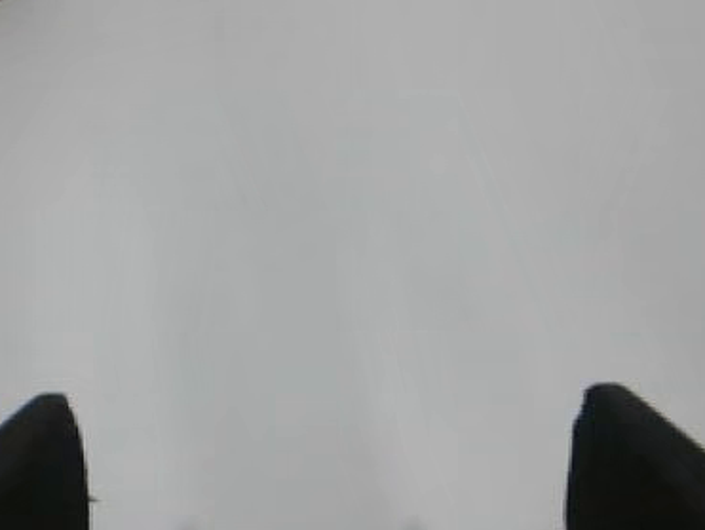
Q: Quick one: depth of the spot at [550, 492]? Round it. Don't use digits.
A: Twenty-nine centimetres
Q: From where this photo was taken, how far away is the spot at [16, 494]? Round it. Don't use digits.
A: Ten centimetres
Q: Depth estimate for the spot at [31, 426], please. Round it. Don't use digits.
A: Eleven centimetres
